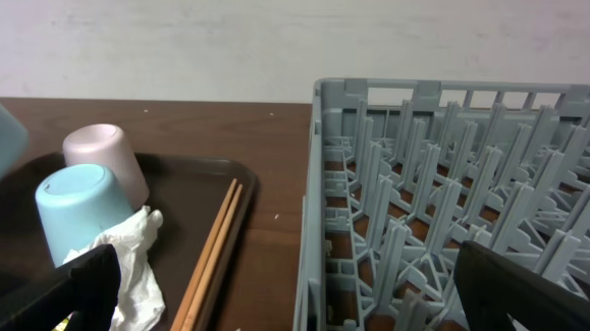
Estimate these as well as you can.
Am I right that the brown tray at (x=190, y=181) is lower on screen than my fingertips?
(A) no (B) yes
(A)
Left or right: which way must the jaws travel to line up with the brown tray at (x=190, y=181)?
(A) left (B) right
(A)
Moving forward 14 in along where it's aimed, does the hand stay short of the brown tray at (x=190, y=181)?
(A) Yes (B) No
(B)
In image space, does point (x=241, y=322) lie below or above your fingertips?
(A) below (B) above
(A)
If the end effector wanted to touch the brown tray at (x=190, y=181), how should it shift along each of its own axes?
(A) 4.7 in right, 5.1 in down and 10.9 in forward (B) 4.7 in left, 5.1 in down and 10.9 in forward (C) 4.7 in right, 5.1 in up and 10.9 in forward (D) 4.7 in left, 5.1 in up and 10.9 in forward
(B)
